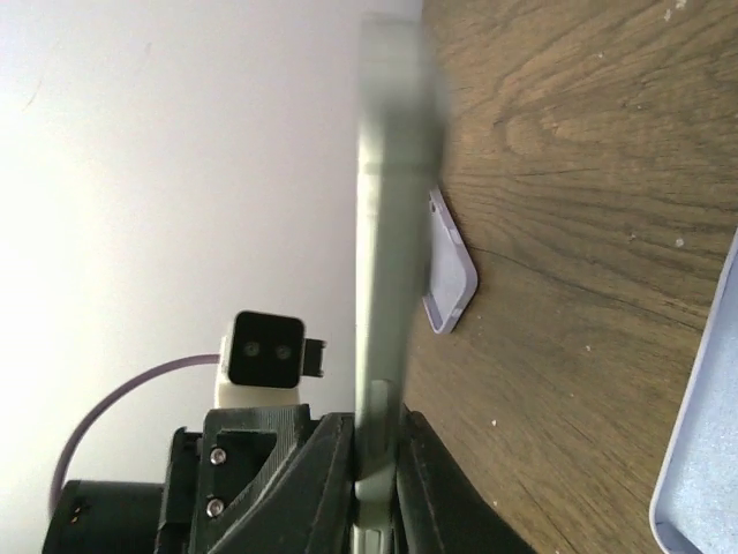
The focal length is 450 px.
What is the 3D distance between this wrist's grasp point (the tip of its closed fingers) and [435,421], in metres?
0.337

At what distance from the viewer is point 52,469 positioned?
1.933 ft

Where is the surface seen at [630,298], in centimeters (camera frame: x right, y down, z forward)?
(12.9, 1.1, 21.9)

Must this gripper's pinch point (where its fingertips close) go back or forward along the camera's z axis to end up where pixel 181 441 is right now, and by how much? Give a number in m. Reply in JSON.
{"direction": "forward", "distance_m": 0.121}

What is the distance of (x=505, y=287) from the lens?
12.64 inches

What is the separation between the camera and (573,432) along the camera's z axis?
24.9cm

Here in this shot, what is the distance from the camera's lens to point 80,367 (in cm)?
56.8

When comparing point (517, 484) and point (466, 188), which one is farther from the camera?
point (466, 188)

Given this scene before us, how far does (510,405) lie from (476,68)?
0.276 m

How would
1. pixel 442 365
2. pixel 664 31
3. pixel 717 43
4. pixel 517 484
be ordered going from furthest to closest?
pixel 442 365
pixel 517 484
pixel 664 31
pixel 717 43

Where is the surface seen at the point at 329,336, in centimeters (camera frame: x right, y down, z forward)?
(-5.4, 8.5, 64.7)

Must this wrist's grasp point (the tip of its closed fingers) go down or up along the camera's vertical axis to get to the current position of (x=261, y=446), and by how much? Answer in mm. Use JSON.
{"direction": "down", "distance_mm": 43}

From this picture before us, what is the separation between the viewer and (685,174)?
0.196 meters

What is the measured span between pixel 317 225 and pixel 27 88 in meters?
0.354

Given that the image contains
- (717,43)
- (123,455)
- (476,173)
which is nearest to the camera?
(717,43)

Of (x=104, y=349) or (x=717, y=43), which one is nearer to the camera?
(x=717, y=43)

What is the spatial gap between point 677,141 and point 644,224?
3.9cm

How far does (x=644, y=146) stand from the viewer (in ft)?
0.712

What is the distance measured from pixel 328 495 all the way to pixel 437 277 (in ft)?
1.191

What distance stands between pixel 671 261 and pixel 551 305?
82 mm

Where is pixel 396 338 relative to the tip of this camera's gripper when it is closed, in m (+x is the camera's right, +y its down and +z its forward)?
(0.003, -0.025, -0.027)

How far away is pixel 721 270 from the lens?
179 millimetres

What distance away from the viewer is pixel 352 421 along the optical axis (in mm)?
85

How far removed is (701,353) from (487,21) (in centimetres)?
31.0

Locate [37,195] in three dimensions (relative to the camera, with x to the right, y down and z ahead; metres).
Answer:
(-0.375, -0.092, 0.507)

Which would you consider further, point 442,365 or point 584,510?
point 442,365

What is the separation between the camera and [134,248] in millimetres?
552
